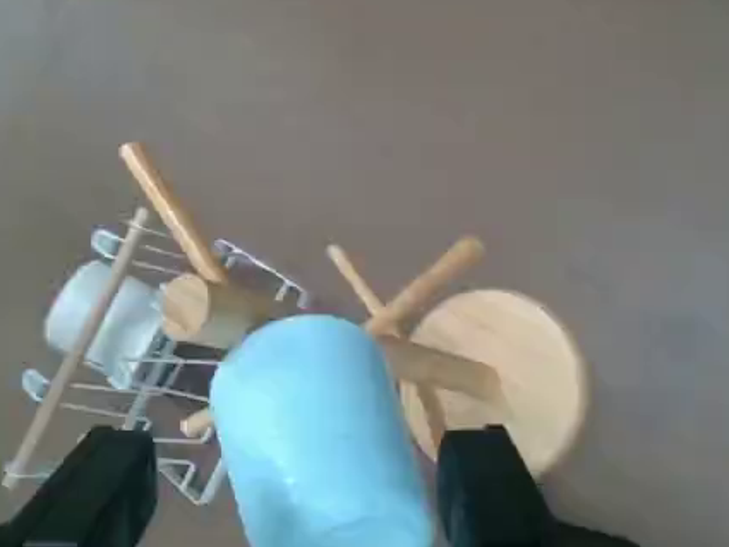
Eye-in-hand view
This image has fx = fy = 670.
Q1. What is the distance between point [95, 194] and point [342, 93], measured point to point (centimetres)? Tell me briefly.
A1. Between point [95, 194] and point [342, 93], the distance is 36.8 cm.

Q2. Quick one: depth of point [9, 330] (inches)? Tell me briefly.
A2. Point [9, 330] has a depth from the camera of 33.7 in.

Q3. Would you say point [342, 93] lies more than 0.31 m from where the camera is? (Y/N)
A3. Y.

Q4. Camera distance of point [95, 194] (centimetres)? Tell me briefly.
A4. Measured from the camera, point [95, 194] is 82.7 cm away.

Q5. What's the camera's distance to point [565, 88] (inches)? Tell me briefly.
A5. The estimated depth of point [565, 88] from the camera is 21.7 in.

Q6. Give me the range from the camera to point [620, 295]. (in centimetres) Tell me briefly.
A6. Point [620, 295] appears at a camera distance of 49.7 cm.

